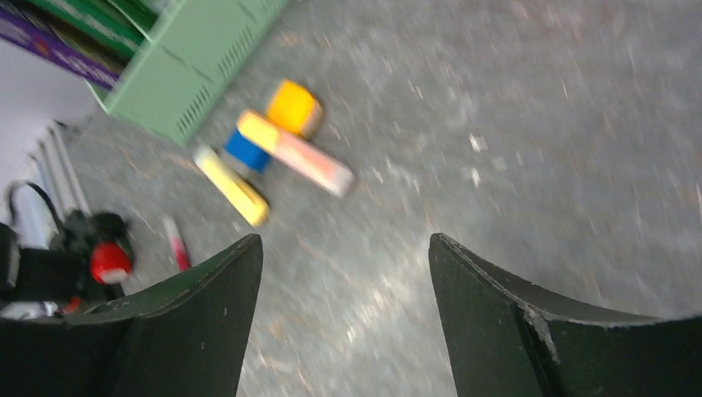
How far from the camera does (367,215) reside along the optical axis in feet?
0.923

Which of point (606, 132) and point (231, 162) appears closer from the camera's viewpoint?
point (606, 132)

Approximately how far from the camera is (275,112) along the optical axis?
32.5cm

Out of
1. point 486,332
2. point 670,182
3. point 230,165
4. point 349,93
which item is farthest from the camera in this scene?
point 230,165

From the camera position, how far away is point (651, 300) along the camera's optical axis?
0.624 feet

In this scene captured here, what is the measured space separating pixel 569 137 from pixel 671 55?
7.2 cm

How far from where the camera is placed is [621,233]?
20.3 cm

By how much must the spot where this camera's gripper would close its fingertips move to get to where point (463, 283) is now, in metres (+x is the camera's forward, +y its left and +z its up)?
(-0.044, -0.035, -0.008)

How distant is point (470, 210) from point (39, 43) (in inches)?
14.45

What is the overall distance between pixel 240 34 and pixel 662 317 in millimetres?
413

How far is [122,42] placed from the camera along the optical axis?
346mm

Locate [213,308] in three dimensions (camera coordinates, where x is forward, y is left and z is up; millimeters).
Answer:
(95, 36, -29)

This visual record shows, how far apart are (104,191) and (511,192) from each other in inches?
19.33

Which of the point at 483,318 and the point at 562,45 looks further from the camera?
the point at 562,45

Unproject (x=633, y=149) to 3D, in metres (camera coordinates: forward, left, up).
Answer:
(0.210, -0.169, 0.030)

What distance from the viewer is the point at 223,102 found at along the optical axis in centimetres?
39.9

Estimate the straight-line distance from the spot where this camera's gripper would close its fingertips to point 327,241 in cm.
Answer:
14.5

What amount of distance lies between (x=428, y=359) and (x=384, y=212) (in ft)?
0.351

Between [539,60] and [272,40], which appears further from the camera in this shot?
[272,40]

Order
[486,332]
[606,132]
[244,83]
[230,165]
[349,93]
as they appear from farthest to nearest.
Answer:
[244,83], [230,165], [349,93], [606,132], [486,332]

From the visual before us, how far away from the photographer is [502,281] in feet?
0.303

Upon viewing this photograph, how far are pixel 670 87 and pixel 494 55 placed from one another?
0.106m

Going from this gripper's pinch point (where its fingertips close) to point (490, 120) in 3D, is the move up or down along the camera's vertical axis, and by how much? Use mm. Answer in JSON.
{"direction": "up", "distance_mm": 73}

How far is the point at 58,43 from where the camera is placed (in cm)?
29.9

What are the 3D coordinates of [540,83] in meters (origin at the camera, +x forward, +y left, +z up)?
(0.244, -0.131, 0.080)

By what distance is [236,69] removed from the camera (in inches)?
15.67

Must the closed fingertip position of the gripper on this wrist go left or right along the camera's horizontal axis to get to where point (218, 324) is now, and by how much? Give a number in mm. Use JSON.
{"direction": "left", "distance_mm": 35}
